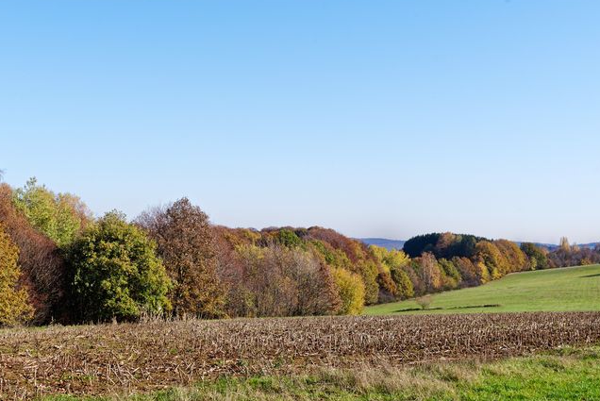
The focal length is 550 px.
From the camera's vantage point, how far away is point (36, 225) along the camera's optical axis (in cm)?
6748

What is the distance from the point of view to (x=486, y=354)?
1011 inches

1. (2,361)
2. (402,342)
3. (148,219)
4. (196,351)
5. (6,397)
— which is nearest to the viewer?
(6,397)

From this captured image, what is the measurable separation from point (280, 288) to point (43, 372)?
5624 centimetres

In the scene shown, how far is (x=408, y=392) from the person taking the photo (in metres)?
16.8

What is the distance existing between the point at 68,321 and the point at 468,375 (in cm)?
4562

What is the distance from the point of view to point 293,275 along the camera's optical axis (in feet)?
262

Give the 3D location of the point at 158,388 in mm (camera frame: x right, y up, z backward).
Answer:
(-4854, -6395, -18321)

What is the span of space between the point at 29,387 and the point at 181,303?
4189 cm

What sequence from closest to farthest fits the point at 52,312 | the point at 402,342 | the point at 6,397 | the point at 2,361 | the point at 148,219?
the point at 6,397 < the point at 2,361 < the point at 402,342 < the point at 52,312 < the point at 148,219

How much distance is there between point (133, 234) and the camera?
5027cm

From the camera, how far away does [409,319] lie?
4567cm

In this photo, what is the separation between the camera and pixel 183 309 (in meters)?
58.7

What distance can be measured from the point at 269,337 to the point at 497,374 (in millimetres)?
13179

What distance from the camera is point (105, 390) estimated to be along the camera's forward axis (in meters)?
17.8

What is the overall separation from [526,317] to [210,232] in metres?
34.6

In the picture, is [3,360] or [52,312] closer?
[3,360]

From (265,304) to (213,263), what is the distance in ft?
45.8

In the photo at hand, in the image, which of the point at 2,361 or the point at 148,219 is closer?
the point at 2,361

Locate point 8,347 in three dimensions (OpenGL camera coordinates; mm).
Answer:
(-12675, -6396, -22770)

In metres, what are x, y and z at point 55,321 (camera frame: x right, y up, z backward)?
(-24.91, -12.29, -53.73)

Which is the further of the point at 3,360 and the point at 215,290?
the point at 215,290

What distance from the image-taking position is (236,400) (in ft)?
54.2
